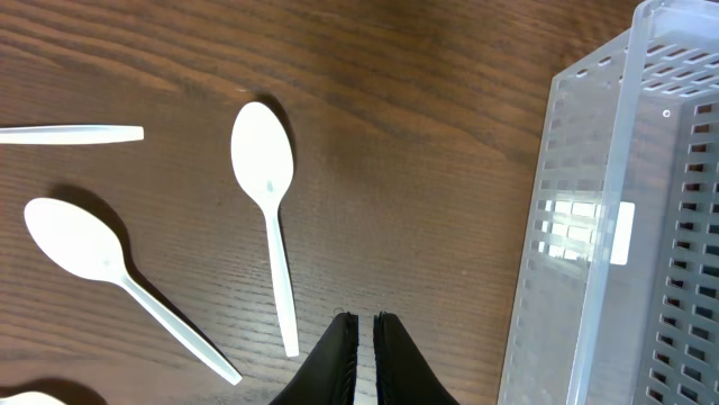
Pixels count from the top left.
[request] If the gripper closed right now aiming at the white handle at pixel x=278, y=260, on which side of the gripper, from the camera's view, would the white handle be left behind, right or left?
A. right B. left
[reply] B
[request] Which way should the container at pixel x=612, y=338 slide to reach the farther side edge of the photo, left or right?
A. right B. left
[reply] B
